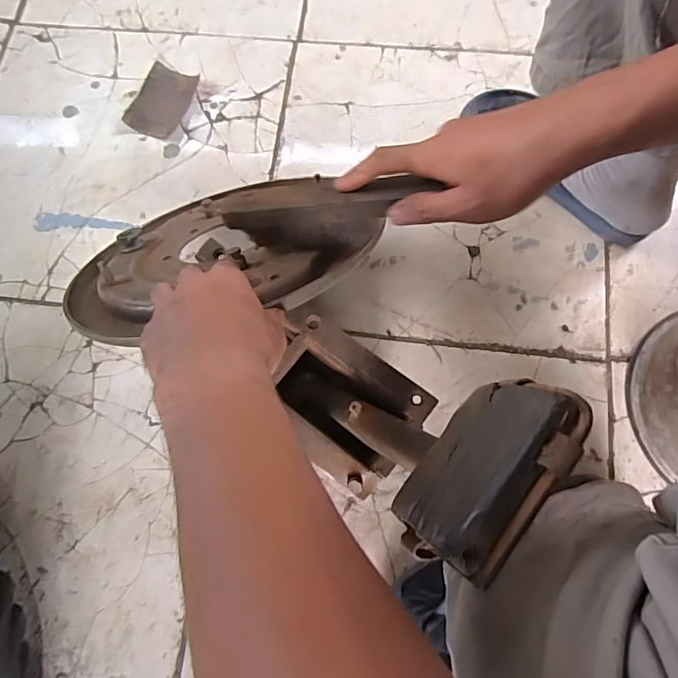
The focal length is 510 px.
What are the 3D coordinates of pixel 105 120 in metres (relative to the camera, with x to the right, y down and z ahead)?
(-0.299, -0.280, 0.658)

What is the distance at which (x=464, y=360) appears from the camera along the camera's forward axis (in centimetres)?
56.0

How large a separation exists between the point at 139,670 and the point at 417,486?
410mm

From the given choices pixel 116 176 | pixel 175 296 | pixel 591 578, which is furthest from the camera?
pixel 116 176

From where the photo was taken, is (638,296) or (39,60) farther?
(39,60)

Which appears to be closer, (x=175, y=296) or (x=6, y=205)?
(x=175, y=296)

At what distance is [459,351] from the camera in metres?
0.563

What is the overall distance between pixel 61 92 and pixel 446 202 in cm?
60.3

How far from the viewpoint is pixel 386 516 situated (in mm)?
520

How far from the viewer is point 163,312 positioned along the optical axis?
0.955 ft

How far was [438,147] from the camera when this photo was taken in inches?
12.65

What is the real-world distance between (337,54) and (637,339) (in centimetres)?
52.0

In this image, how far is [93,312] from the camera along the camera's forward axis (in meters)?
0.436

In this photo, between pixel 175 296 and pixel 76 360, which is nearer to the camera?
pixel 175 296

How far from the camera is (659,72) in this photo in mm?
263

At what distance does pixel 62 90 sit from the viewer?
674mm

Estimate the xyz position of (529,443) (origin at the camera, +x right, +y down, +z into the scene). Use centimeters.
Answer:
(7.7, 4.2, 20.7)

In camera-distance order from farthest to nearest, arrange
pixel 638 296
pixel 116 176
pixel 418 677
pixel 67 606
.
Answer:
pixel 116 176 > pixel 638 296 > pixel 67 606 > pixel 418 677

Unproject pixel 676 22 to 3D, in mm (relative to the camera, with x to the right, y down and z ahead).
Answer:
(237, -222, 360)

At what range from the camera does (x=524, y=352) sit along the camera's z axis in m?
0.561

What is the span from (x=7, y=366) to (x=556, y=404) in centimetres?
59.2

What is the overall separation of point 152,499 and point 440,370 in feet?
1.091

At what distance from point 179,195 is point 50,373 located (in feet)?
0.837
